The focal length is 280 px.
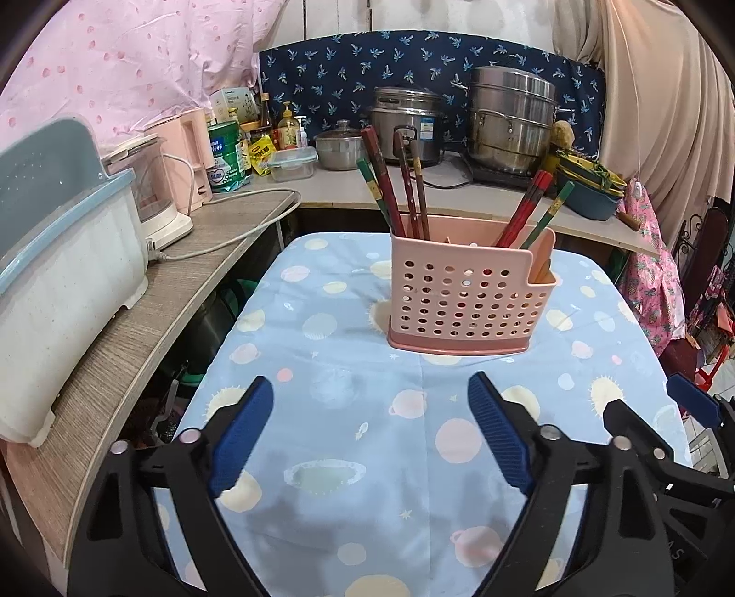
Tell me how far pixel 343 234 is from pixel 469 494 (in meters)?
0.502

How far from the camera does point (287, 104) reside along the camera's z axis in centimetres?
81.4

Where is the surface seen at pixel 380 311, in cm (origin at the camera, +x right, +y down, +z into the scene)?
(1.6, 1.8, 38.8)

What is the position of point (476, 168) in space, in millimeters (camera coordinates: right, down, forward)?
(311, -372, 713)

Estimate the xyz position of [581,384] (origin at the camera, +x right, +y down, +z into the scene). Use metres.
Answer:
(0.268, 0.109, 0.269)

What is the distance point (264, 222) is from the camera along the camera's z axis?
1.596 feet

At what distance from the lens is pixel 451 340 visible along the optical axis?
31.6 centimetres

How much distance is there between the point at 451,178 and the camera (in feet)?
2.463

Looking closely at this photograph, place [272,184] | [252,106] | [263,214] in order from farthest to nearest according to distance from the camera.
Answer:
[252,106] → [272,184] → [263,214]

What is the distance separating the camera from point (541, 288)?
258mm

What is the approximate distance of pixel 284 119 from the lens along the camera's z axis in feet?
2.786

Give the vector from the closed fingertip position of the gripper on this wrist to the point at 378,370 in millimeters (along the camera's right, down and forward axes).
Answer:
(11, 48, 183)

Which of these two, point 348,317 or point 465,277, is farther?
point 348,317

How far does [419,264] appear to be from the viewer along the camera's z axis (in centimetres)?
26.1

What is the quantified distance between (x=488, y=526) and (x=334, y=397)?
8.13 inches

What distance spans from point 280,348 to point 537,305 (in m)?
0.313

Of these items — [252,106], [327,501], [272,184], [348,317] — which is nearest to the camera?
[327,501]

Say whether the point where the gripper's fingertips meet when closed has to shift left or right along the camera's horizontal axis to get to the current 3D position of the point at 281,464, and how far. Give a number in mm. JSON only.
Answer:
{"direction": "left", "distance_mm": 83}

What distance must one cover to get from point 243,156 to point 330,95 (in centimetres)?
46.9

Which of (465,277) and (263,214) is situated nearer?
(465,277)

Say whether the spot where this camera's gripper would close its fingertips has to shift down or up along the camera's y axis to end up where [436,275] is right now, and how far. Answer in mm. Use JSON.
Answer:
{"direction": "up", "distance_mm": 56}

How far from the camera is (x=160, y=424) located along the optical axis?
1.421ft

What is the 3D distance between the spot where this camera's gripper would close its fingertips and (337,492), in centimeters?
16.3

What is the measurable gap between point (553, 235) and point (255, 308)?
0.410m

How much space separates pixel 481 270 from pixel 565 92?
1.124 m

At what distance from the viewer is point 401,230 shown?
9.89 inches

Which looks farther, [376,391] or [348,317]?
[348,317]
